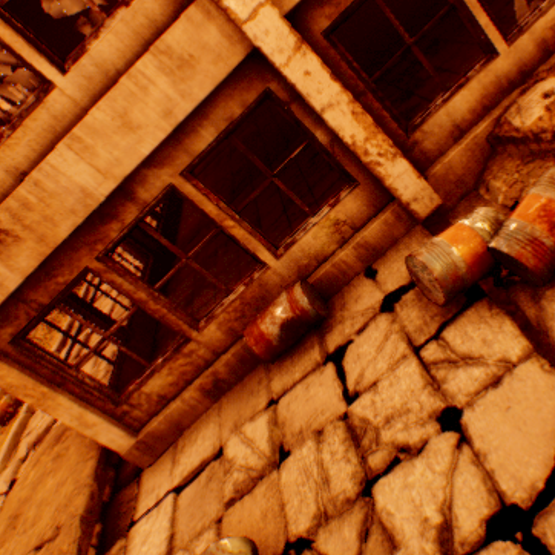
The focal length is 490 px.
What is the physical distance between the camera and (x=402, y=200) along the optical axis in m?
5.60

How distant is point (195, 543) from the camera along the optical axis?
5.32m

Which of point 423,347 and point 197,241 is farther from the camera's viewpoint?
point 197,241

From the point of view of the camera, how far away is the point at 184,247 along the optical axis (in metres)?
11.3

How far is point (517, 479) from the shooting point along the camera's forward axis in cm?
329

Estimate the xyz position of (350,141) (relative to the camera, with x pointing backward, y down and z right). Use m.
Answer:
(-5.19, -1.51, 0.81)

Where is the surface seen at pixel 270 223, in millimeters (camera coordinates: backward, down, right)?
(-8324, -969, -88)

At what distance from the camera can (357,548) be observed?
12.9ft

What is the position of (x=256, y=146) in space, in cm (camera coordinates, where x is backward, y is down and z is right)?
(-1249, -346, -50)

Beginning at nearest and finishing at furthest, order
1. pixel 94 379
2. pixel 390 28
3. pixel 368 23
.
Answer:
pixel 94 379
pixel 390 28
pixel 368 23

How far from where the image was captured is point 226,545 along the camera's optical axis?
13.4ft

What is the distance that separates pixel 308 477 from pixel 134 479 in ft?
12.2

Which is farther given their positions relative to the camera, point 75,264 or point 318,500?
point 75,264

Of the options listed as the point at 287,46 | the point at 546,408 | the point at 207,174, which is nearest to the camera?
the point at 546,408

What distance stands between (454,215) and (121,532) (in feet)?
18.7

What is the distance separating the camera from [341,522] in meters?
4.18

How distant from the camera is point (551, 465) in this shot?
3.18 metres

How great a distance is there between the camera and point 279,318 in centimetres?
574

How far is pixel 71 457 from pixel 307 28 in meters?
6.97

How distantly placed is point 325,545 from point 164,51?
4.57m

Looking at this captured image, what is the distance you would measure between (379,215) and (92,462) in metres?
5.19

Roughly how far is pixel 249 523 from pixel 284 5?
4937 millimetres

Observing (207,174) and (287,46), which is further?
(207,174)
